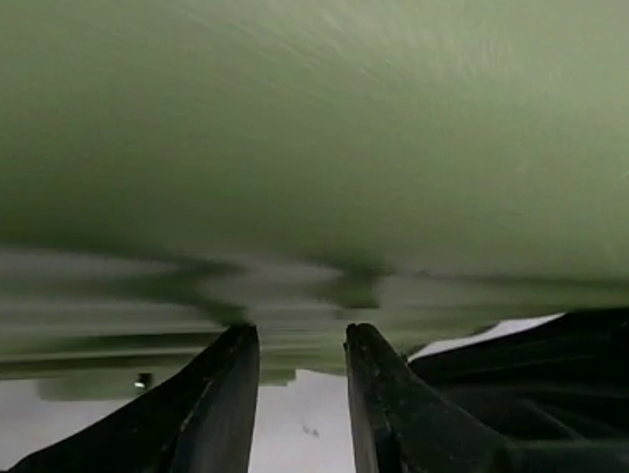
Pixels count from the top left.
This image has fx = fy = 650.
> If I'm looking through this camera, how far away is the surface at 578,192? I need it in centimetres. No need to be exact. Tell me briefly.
In camera coordinates, the surface at 578,192 has a depth of 11 cm.
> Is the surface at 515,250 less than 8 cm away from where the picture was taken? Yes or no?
no
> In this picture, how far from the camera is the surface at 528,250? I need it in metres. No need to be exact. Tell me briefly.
From the lens, the surface at 528,250 is about 0.12 m away.
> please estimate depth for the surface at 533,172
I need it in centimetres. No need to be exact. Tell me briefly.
The surface at 533,172 sits 11 cm from the camera.
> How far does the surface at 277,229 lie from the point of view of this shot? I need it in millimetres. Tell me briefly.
In camera coordinates, the surface at 277,229 has a depth of 96 mm.
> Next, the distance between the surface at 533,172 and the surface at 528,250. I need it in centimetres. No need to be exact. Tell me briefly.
The estimated distance from the surface at 528,250 to the surface at 533,172 is 2 cm.
